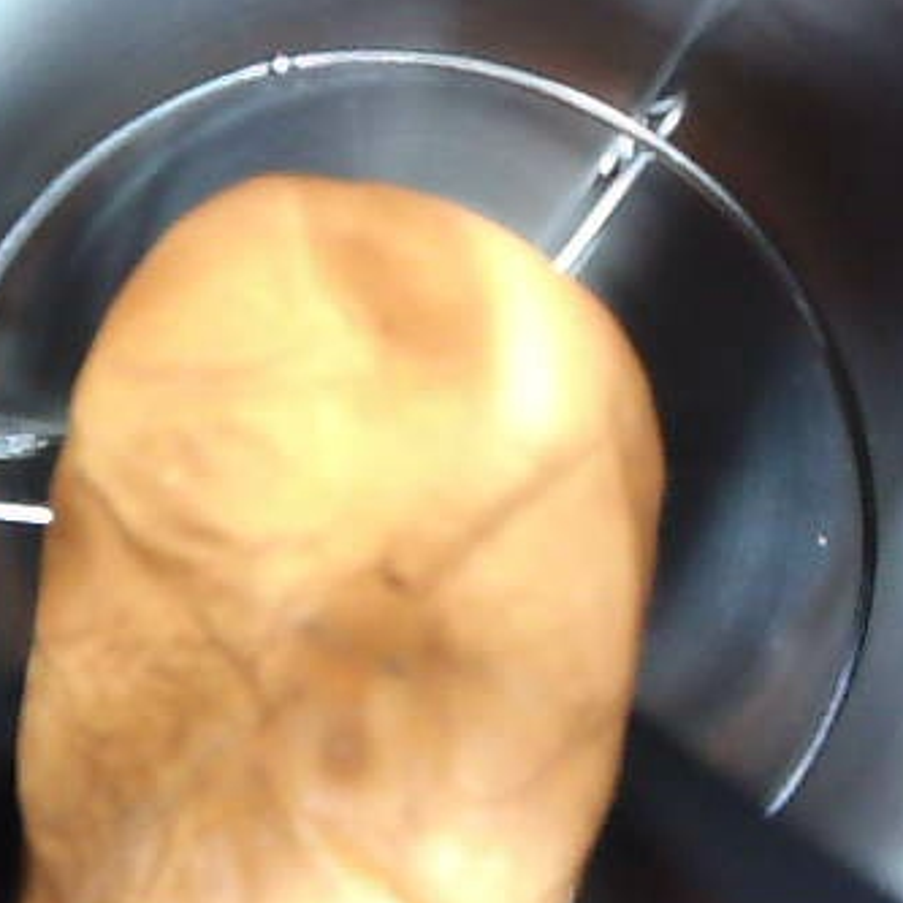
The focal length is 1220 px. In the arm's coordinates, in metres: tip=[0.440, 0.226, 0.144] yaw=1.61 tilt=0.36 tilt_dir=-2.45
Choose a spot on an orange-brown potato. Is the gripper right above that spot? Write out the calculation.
Orange-brown potato: pixel (351, 657)
Going straight down, the gripper lands at: (297, 701)
Gap right in the picture: about 0.011 m
Gap up in the picture: about 0.015 m
Picture right, in the arm's axes = (cos(yaw), sin(yaw)) = (cos(1.61), sin(1.61)) = (-0.039, 0.999)
Picture up, in the arm's axes = (-sin(yaw), cos(yaw)) = (-0.999, -0.039)
Move = gap right * picture right + gap up * picture up = 0.011 * (-0.039, 0.999) + 0.015 * (-0.999, -0.039) = (-0.015, 0.010) m
Target = tip + move = (0.440, 0.226) + (-0.015, 0.010) = (0.425, 0.236) m
Distance to move = sqrt((-0.015)^2 + 0.010^2) = 0.018 m
Lined up (within 0.02 m)? 0.018 < 0.02, so yes
